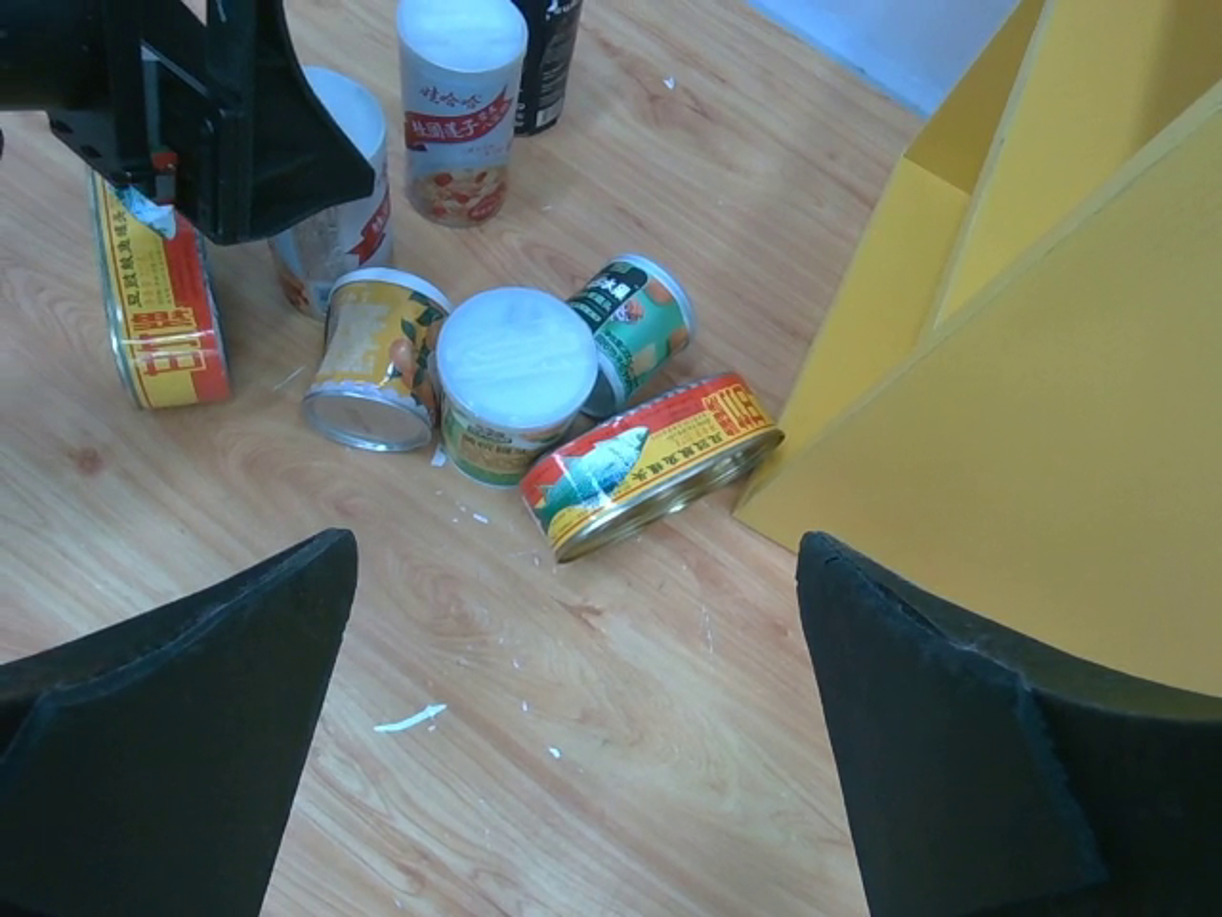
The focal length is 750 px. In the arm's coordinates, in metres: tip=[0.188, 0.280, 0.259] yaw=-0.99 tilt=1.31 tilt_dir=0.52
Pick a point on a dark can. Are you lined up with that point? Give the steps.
Dark can: pixel (562, 29)
Where the gripper would land if it went straight down: (489, 697)
Gap right in the image ~ 0.014 m
Gap up in the image ~ 0.373 m
Image right, in the arm's axes = (cos(yaw), sin(yaw)) = (cos(-0.99), sin(-0.99)) = (0.549, -0.836)
Image up, in the arm's axes = (-sin(yaw), cos(yaw)) = (0.836, 0.549)
Move = gap right * image right + gap up * image up = 0.014 * (0.549, -0.836) + 0.373 * (0.836, 0.549) = (0.320, 0.193) m
Goal = tip + move = (0.188, 0.280) + (0.320, 0.193) = (0.508, 0.473) m
Distance to move = sqrt(0.320**2 + 0.193**2) = 0.374 m
Lined up (within 0.02 m)? 0.374 >= 0.02, so no
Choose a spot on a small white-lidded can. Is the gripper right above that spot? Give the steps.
Small white-lidded can: pixel (516, 352)
Where the gripper would land if it went straight down: (489, 697)
Gap right in the image ~ -0.002 m
Gap up in the image ~ 0.144 m
Image right, in the arm's axes = (cos(yaw), sin(yaw)) = (cos(-0.99), sin(-0.99)) = (0.549, -0.836)
Image up, in the arm's axes = (-sin(yaw), cos(yaw)) = (0.836, 0.549)
Move = gap right * image right + gap up * image up = -0.002 * (0.549, -0.836) + 0.144 * (0.836, 0.549) = (0.119, 0.081) m
Goal = tip + move = (0.188, 0.280) + (0.119, 0.081) = (0.307, 0.361) m
Distance to move = sqrt(0.119**2 + 0.081**2) = 0.144 m
Lined up (within 0.02 m)? 0.144 >= 0.02, so no
